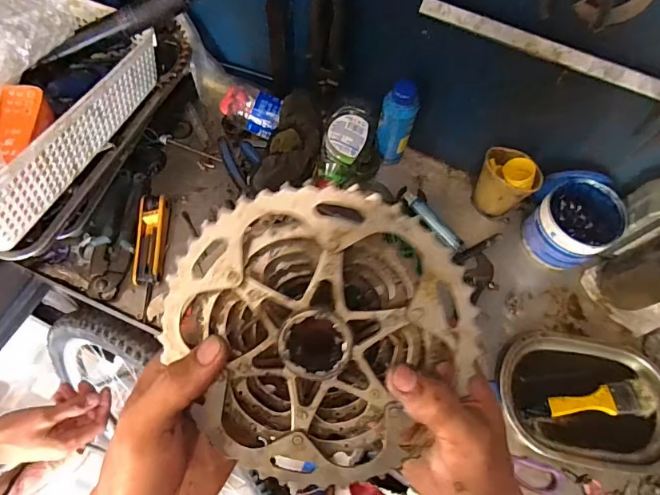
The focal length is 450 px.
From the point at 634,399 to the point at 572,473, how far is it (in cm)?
12.7

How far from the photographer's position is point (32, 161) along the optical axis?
0.442m

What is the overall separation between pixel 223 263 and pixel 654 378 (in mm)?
610

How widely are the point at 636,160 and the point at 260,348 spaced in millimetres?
561

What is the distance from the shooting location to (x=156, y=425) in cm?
22.6

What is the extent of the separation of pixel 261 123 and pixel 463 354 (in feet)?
1.633

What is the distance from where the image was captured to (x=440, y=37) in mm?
533

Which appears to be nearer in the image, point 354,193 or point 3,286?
point 354,193

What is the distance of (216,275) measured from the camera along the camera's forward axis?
25.2cm

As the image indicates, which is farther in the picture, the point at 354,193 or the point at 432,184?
the point at 432,184

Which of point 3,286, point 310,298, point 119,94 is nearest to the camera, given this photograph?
point 310,298

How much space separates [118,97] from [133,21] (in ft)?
0.296

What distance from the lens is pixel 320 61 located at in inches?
24.56

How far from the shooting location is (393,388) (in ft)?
0.792

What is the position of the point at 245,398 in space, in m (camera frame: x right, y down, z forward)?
(-0.051, 0.092, 0.273)

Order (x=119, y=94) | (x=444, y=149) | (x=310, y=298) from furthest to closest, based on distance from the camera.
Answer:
(x=444, y=149) → (x=119, y=94) → (x=310, y=298)

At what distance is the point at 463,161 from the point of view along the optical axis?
2.306ft

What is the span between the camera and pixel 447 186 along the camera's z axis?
28.35 inches

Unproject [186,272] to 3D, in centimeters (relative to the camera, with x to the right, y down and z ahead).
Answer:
(-8.2, 1.4, 25.5)

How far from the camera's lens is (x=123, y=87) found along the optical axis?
53.6cm

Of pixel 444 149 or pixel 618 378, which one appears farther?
pixel 444 149

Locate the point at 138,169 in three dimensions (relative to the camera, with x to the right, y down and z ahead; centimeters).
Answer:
(-28.7, -11.7, 67.2)

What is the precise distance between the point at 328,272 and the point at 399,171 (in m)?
0.522
